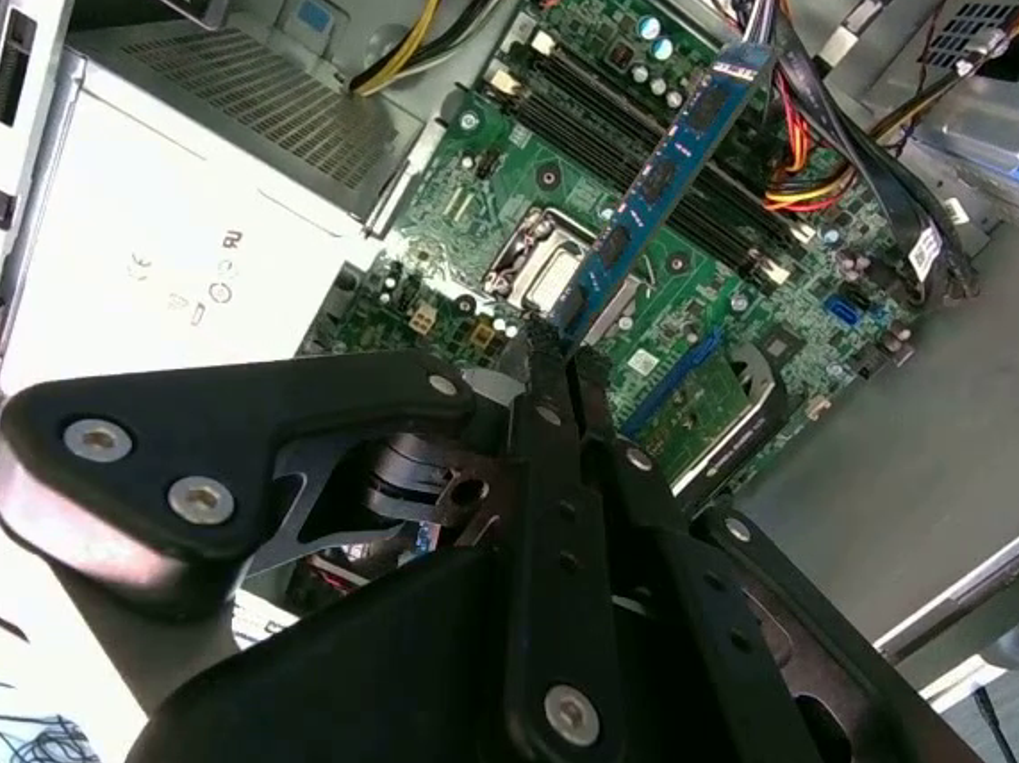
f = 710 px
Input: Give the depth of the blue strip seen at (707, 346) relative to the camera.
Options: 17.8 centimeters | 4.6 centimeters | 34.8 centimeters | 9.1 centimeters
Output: 34.8 centimeters
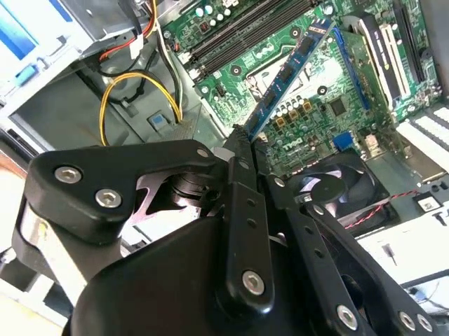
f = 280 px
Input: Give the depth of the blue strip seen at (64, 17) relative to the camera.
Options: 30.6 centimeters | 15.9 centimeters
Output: 15.9 centimeters
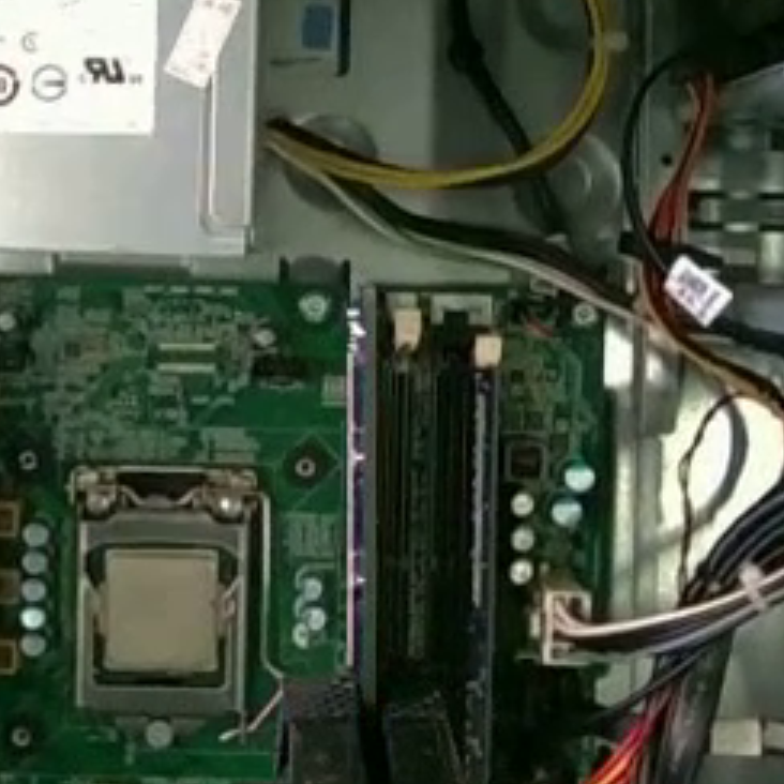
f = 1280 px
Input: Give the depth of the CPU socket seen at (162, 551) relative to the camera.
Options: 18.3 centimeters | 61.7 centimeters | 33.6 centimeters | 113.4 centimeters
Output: 33.6 centimeters
